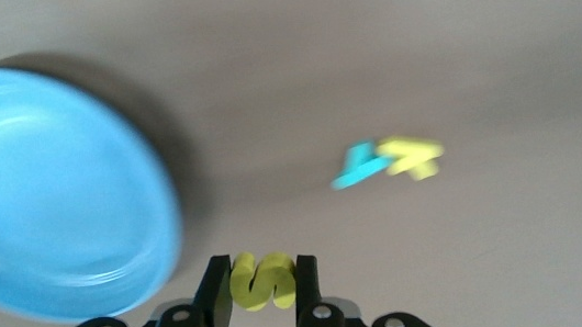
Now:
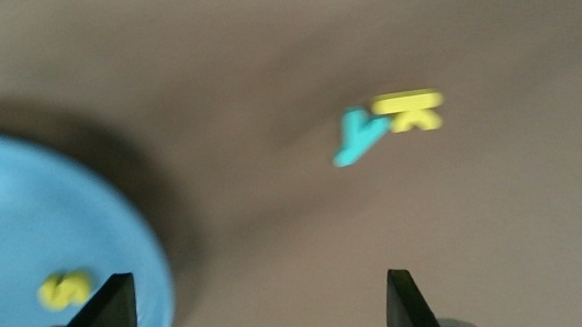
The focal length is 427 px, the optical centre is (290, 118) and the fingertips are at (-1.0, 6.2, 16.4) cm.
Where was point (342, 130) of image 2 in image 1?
[346, 160]
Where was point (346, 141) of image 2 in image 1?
[346, 169]
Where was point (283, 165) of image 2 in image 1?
[289, 175]
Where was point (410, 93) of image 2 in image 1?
[417, 140]
